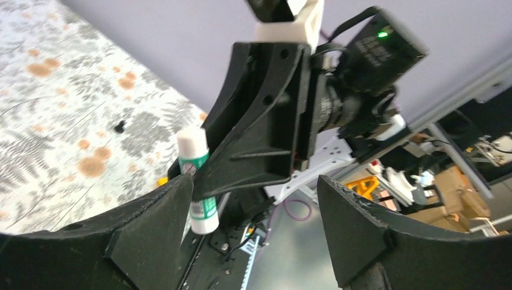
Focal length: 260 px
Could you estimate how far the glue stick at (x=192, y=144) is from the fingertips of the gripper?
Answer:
About 44 millimetres.
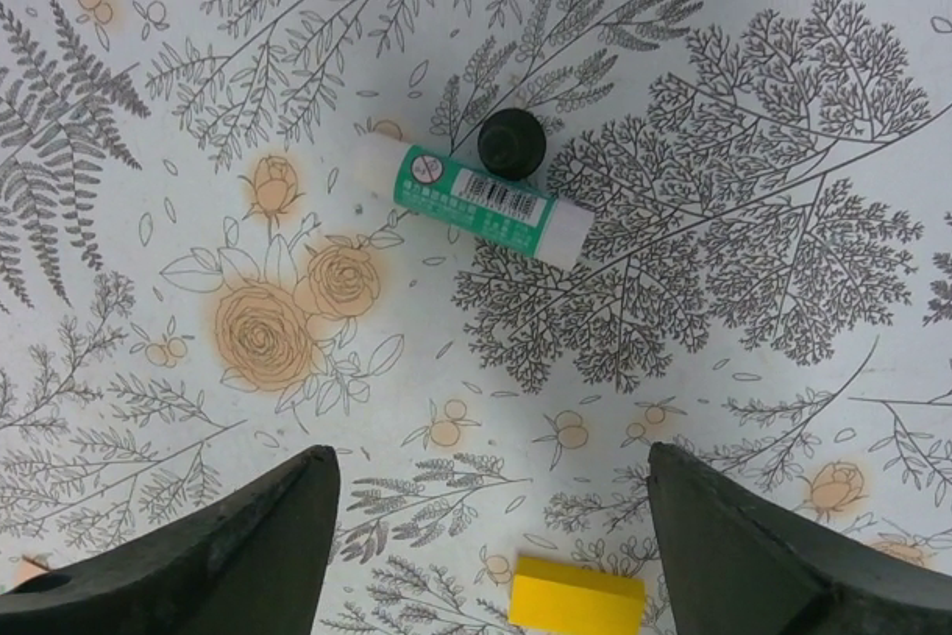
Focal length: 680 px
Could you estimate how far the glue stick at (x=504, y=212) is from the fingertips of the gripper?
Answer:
About 86 millimetres.
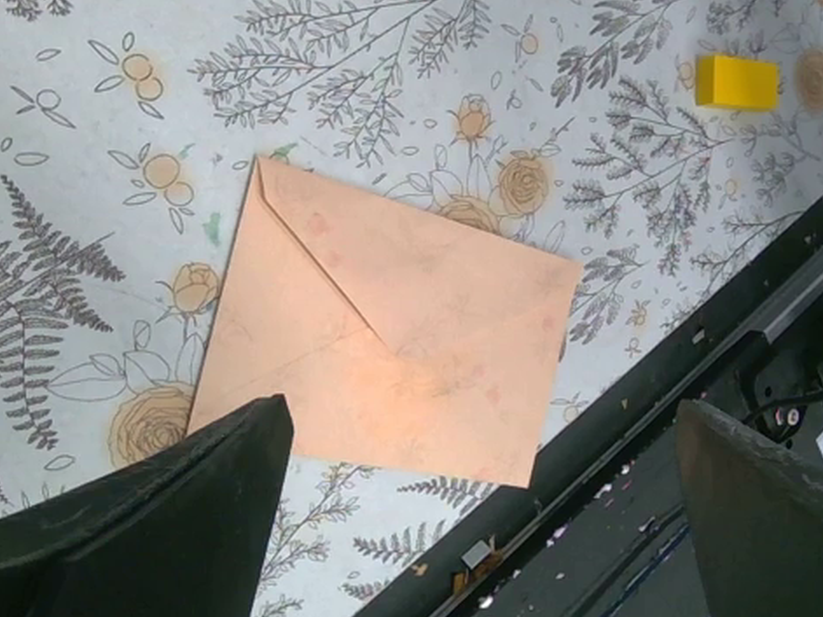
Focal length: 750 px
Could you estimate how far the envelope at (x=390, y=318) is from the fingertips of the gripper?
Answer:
About 177 millimetres.
